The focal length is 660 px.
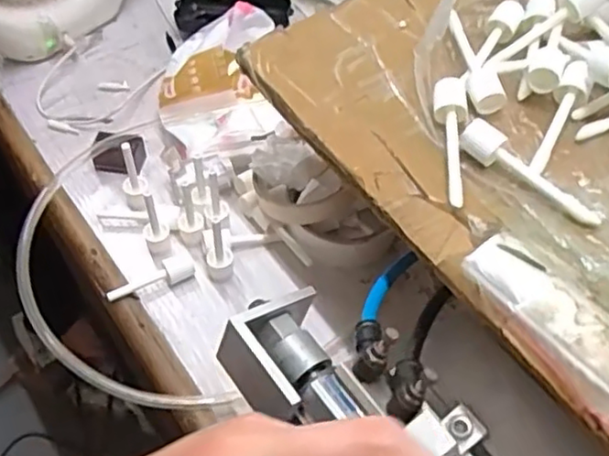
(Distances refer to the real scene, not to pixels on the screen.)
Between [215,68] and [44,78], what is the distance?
181 mm

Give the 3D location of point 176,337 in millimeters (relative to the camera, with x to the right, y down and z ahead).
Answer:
(-90, 77, 455)

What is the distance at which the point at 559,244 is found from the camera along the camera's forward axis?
0.336 meters

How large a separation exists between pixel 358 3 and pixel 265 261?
0.196 meters

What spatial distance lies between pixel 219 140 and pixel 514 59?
0.741 feet

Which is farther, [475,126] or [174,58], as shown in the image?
[174,58]

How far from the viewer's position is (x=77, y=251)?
48.2cm

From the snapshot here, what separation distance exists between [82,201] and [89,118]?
93mm

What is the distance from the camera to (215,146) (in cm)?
52.1

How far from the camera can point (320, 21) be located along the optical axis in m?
0.450

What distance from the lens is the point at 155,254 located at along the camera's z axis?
0.493m

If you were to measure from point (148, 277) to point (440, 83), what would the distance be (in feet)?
0.795

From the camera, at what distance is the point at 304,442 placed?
19.3cm

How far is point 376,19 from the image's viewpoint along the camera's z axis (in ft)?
1.483

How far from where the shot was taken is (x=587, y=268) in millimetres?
326

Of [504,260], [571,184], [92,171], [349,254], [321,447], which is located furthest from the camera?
[92,171]

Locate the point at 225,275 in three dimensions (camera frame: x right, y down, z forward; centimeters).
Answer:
(-5.9, 3.5, 48.4)

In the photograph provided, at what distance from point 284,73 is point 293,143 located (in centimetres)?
8.2

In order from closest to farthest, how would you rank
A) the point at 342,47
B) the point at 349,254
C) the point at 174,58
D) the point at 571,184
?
the point at 571,184, the point at 342,47, the point at 349,254, the point at 174,58

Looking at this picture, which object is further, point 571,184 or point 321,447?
point 571,184

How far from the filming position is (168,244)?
494mm

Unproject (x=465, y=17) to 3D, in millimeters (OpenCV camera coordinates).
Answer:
(105, -137, 438)

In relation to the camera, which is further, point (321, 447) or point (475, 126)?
point (475, 126)
